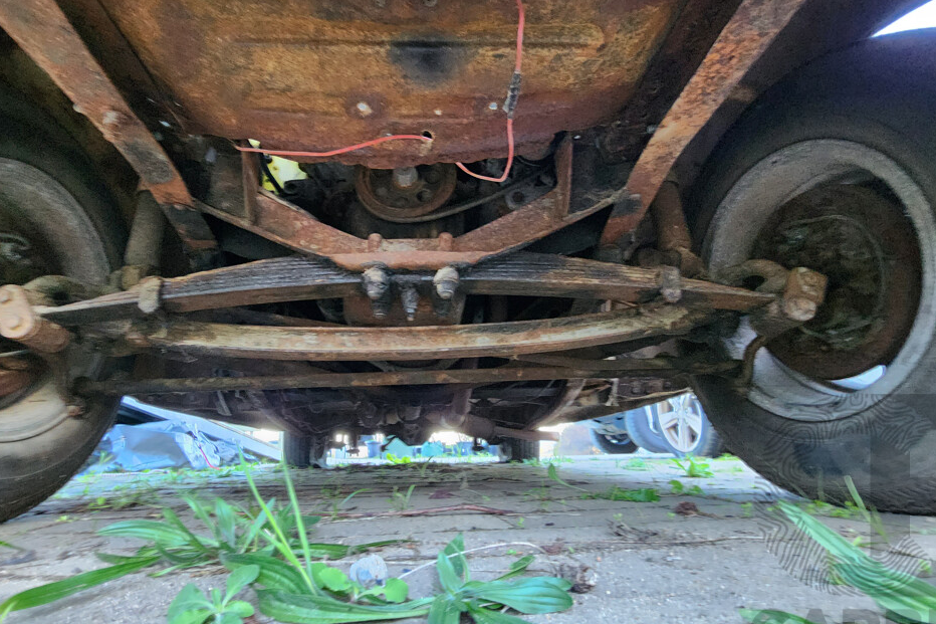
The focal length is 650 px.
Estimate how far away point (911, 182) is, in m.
0.81
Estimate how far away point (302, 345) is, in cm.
90.6
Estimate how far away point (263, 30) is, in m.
0.67
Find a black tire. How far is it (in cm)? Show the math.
Pixel: (921, 179)
Opposite edges: (848, 499), (860, 44)
Span in the image = sqrt((860 - 848)^2 + (499 - 44)^2) = 455 px
Real span ≈ 59.4 cm
Depth = focal length * real span / span in the image = 650 * 59.4 / 455 = 84.9 cm
